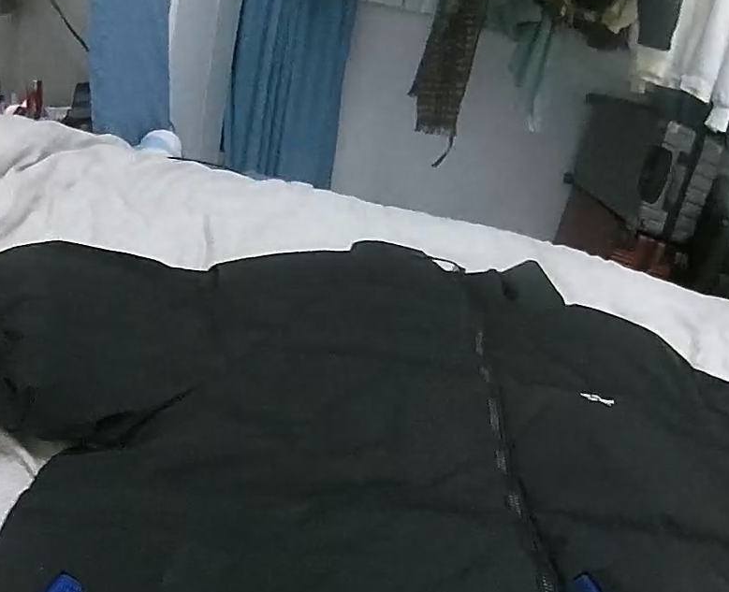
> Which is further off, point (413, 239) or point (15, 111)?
point (15, 111)
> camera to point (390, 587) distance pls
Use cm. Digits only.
26.3
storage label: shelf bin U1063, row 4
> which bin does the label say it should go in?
bin U1063
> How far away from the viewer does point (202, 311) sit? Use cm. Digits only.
46.4
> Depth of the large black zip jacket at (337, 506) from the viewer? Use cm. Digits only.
31.3
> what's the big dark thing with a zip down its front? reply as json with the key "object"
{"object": "jacket"}
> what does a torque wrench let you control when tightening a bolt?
how much torque is applied
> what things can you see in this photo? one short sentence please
a dark zip-up jacket on a white sheet, with blue curtains, a hanging patterned scarf and some other hanging cloths behind it.
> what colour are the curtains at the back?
blue
